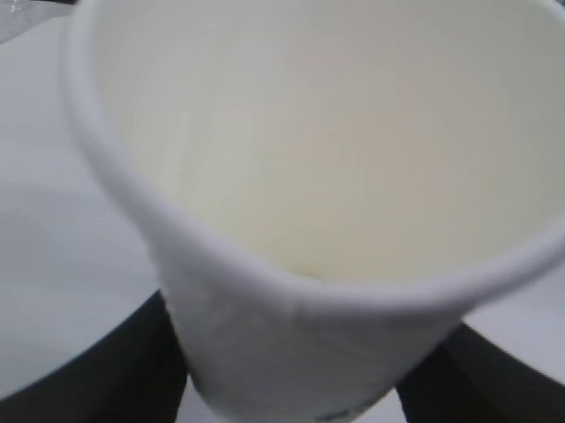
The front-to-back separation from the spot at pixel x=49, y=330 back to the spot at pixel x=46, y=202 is 8.0 centimeters.
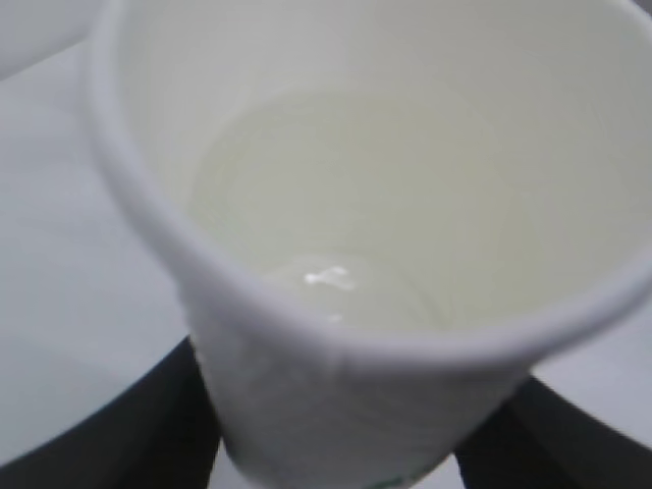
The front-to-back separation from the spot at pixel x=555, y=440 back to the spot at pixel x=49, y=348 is 16.3 centimeters.
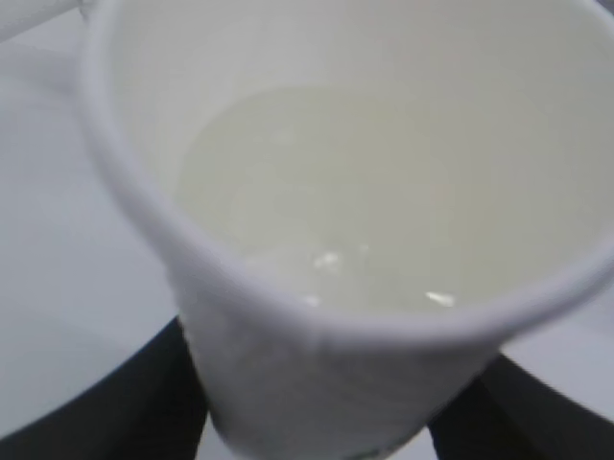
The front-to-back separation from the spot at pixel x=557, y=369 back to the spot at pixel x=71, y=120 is 12.2 centimeters.
